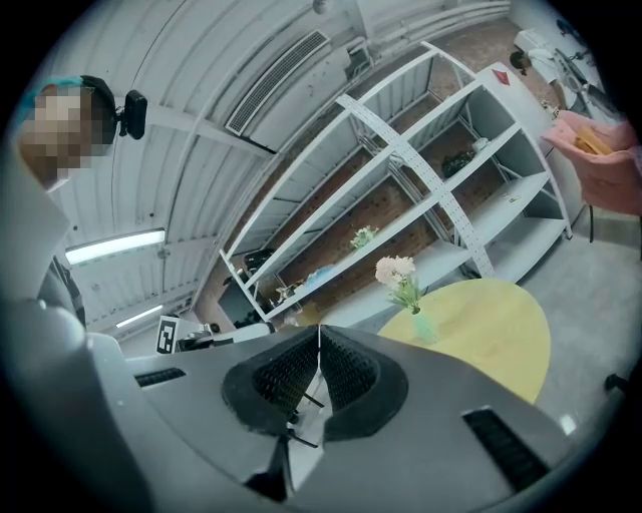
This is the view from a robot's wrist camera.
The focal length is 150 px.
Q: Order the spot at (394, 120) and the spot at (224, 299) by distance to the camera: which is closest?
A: the spot at (394, 120)
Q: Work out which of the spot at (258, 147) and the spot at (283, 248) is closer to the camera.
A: the spot at (283, 248)
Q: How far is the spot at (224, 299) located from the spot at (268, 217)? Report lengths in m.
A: 1.73 metres
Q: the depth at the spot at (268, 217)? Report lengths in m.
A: 1.52 metres
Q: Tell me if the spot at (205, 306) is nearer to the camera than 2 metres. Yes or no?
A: no
